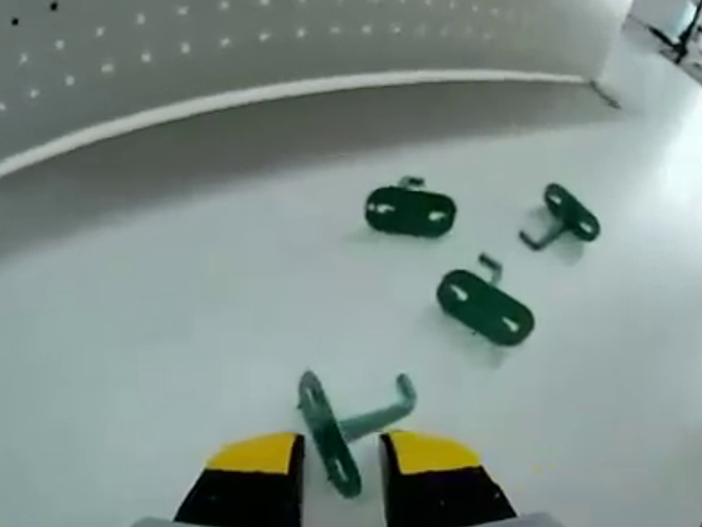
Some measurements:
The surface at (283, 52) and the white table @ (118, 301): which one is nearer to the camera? The white table @ (118, 301).
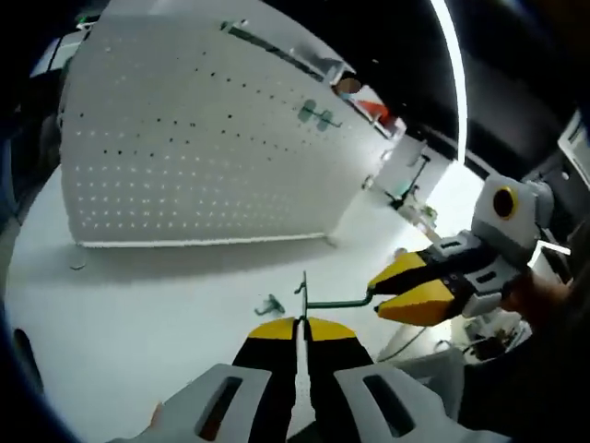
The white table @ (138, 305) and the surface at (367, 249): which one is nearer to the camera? The white table @ (138, 305).
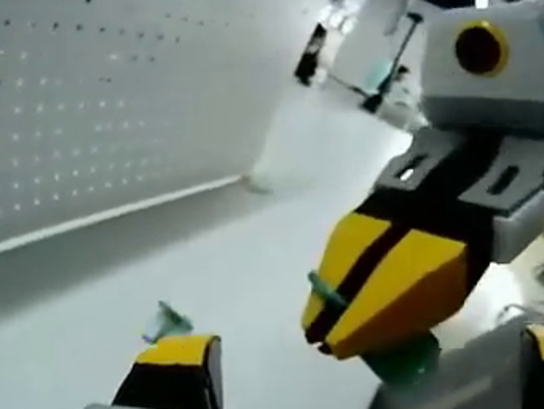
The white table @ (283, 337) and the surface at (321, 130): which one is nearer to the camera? The white table @ (283, 337).
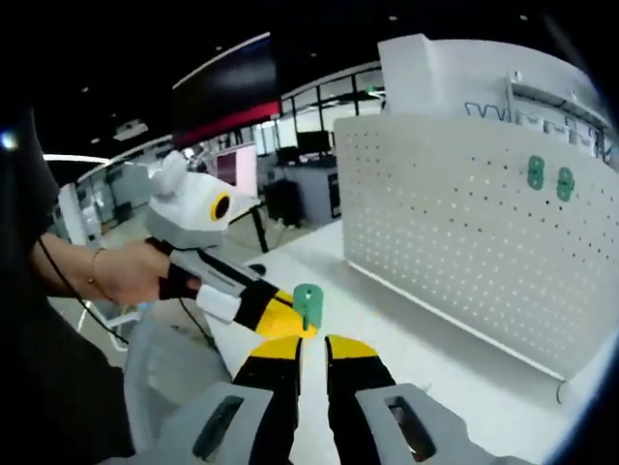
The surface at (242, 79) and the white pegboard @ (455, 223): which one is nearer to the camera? The white pegboard @ (455, 223).
